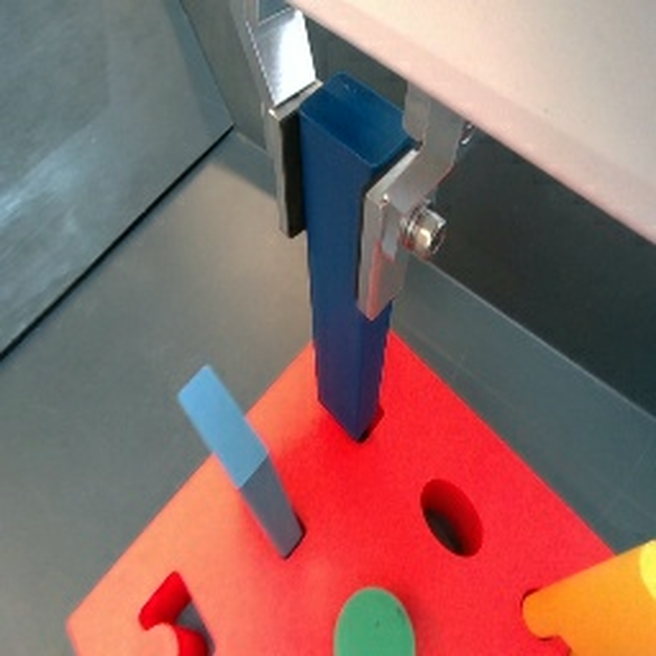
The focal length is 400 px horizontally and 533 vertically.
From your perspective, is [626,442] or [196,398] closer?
[196,398]

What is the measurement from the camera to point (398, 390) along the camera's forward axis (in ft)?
0.85

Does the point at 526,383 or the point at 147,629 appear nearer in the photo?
the point at 147,629

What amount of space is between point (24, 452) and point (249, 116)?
0.31 metres

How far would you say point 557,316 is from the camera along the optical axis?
30.1 cm

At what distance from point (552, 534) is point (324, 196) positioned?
0.19m

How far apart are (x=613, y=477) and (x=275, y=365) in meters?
0.25

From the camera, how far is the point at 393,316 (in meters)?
0.34

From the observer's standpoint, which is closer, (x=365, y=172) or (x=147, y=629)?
(x=365, y=172)

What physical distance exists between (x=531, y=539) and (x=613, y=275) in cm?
14.3

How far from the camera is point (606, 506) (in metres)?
0.27

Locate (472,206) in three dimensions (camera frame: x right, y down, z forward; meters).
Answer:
(0.115, -0.069, 0.300)

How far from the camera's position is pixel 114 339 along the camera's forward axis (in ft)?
1.16

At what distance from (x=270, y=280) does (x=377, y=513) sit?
195 millimetres

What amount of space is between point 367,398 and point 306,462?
5.7cm

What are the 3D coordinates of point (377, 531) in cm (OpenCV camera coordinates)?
(3.2, 8.6, 22.4)

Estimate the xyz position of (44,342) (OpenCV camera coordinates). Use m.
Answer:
(-0.250, 0.010, 0.359)

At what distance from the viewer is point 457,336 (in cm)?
32.8

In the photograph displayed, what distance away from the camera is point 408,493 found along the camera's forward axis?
0.23 metres

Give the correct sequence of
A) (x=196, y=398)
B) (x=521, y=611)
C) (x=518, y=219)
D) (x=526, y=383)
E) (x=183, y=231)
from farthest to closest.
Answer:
(x=183, y=231) → (x=526, y=383) → (x=518, y=219) → (x=521, y=611) → (x=196, y=398)

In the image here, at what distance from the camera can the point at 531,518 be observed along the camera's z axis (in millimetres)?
221

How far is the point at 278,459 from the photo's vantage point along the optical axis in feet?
0.81

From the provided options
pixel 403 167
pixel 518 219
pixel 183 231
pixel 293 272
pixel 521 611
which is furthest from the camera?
pixel 183 231
